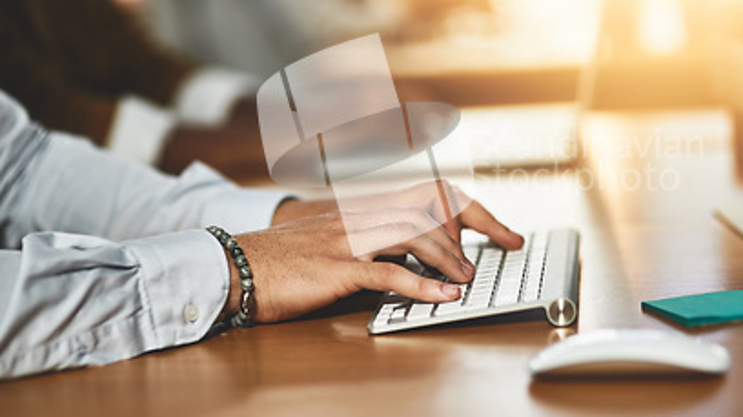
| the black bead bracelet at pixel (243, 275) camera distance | 100 cm |
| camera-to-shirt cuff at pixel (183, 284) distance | 99 cm |
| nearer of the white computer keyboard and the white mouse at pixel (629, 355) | the white mouse |
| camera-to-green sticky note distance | 98 cm |
